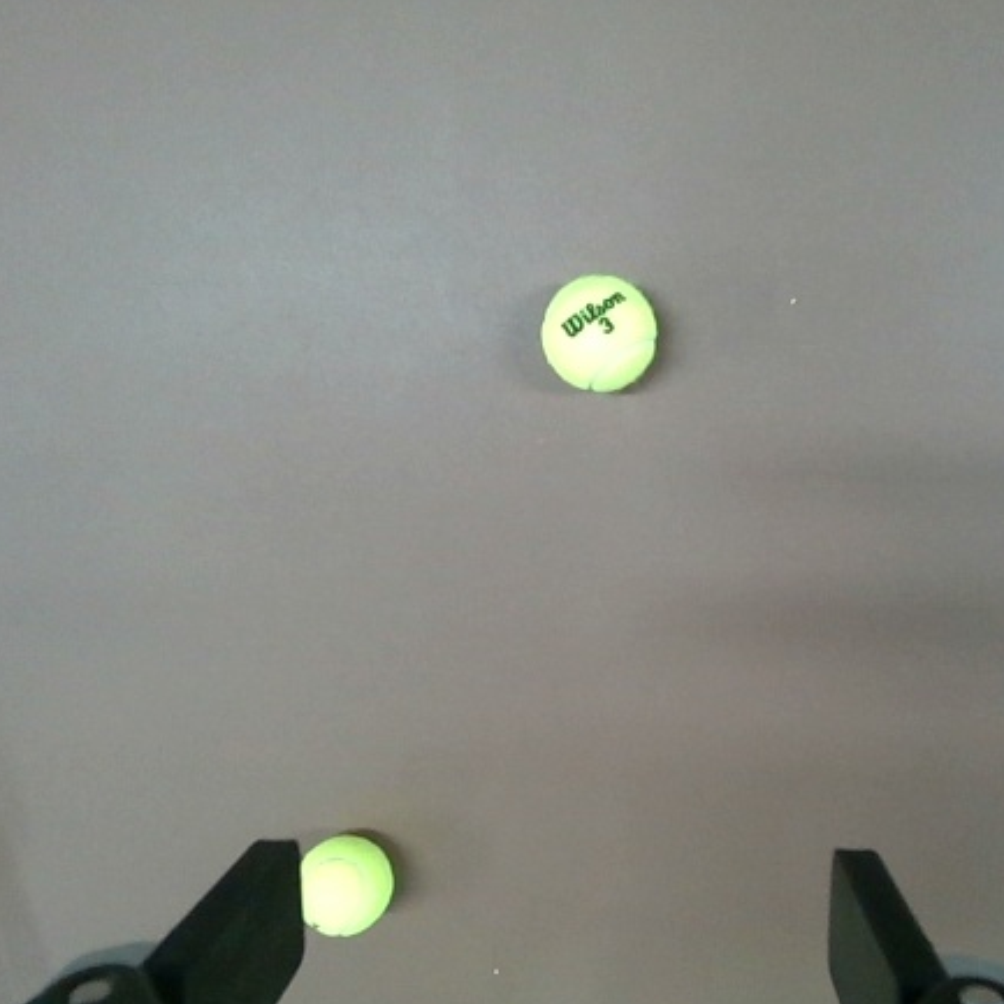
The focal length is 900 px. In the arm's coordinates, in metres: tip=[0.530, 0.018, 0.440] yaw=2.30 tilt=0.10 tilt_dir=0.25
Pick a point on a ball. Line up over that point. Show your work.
Ball: pixel (599, 335)
Where the gripper would land: (640, 533)
Offset right in the picture ≈ -0.021 m
Offset up in the picture ≈ 0.126 m
Picture right, in the arm's axes = (cos(yaw), sin(yaw)) = (cos(2.30), sin(2.30)) = (-0.666, 0.746)
Picture up, in the arm's axes = (-sin(yaw), cos(yaw)) = (-0.746, -0.666)
Move = offset right × picture right + offset up × picture up = -0.021 × (-0.666, 0.746) + 0.126 × (-0.746, -0.666) = (-0.080, -0.100) m
New position = tip + move = (0.530, 0.018) + (-0.080, -0.100) = (0.450, -0.082) m
Distance to move = √((-0.080)² + (-0.100)²) = 0.128 m
Lined up to begin with (within 0.02 m)? 0.128 ≥ 0.02, so no
